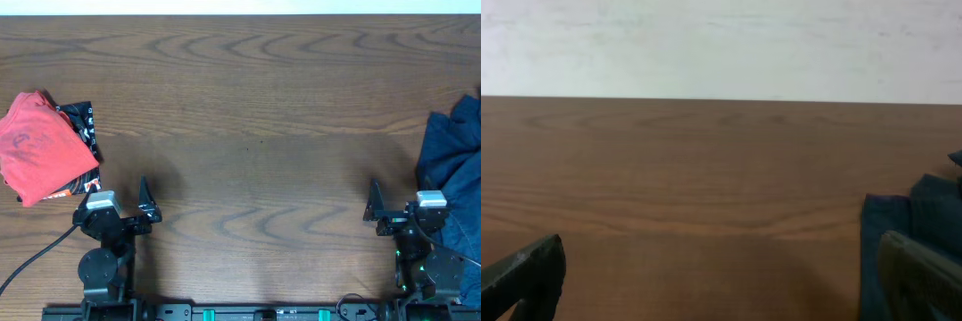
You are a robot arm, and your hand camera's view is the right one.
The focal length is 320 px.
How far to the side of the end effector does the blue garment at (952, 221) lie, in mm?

That's 219mm to the right.

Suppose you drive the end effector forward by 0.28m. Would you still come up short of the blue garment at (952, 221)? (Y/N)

N

